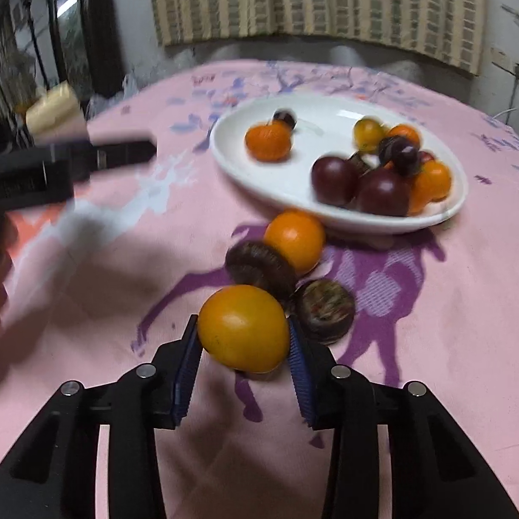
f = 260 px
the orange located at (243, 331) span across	1.5 inches.
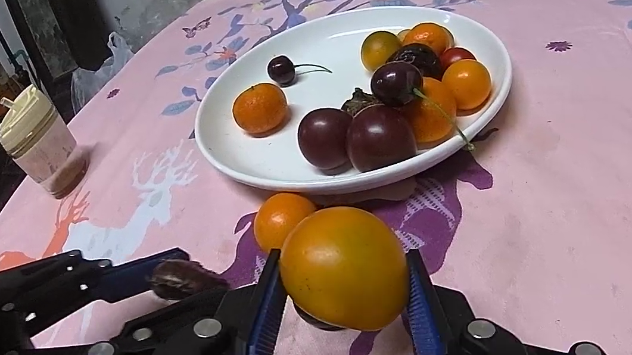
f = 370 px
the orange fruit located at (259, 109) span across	1.7 inches.
